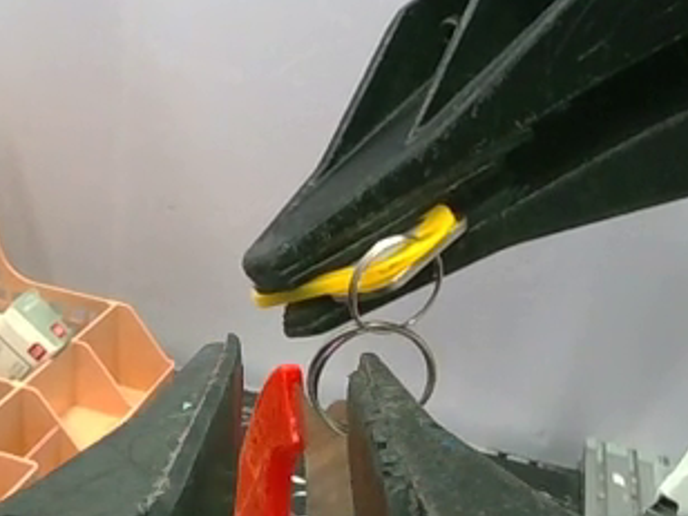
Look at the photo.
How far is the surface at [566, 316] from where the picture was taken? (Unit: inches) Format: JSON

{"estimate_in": 32.2}

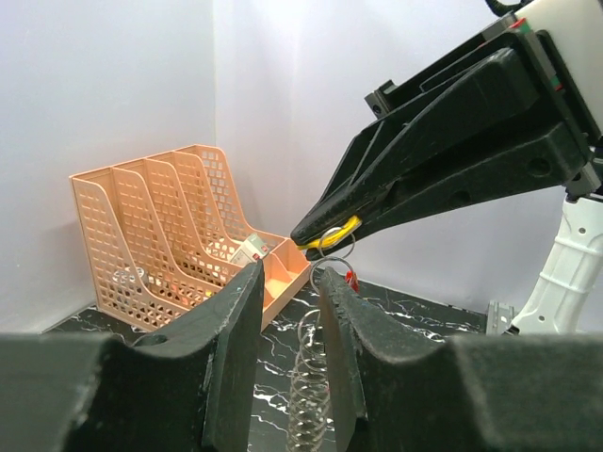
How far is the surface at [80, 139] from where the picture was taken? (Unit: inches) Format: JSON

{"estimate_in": 27.0}

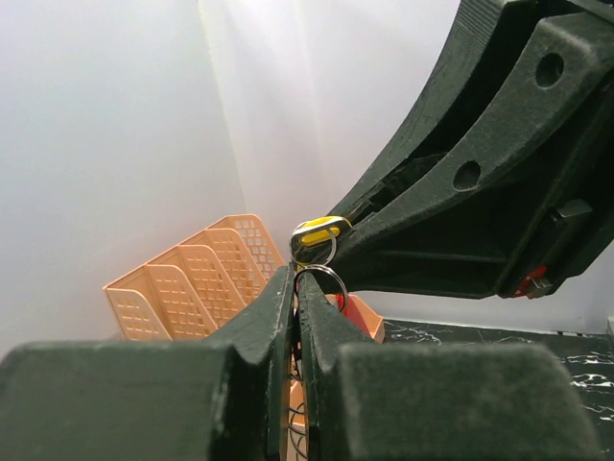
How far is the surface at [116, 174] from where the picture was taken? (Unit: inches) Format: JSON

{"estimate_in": 25.7}

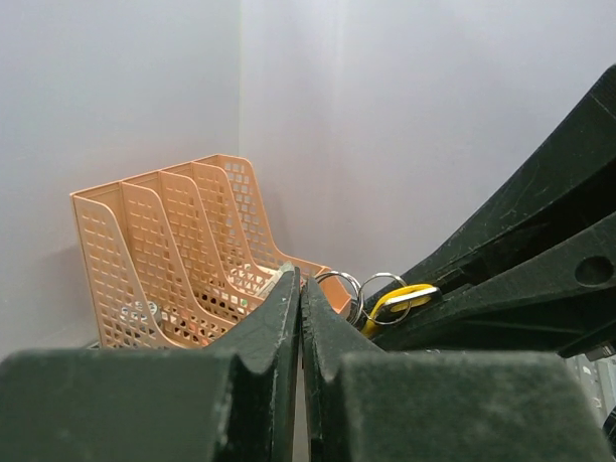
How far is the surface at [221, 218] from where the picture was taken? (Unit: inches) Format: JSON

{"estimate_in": 29.9}

